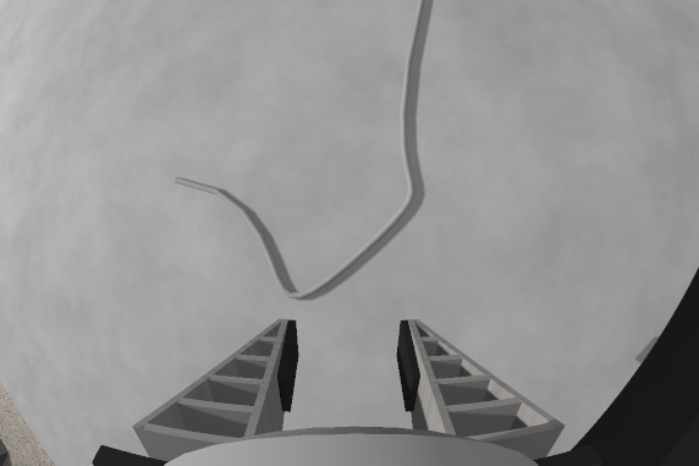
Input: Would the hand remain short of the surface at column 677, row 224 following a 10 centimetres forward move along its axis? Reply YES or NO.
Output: NO
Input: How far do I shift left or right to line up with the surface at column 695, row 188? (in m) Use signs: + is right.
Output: 0.228
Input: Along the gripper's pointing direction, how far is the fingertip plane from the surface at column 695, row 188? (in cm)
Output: 7.8
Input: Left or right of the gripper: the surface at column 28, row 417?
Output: left
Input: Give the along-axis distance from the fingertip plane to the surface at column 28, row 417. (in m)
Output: 0.061
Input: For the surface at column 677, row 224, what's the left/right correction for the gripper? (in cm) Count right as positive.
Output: 20.7
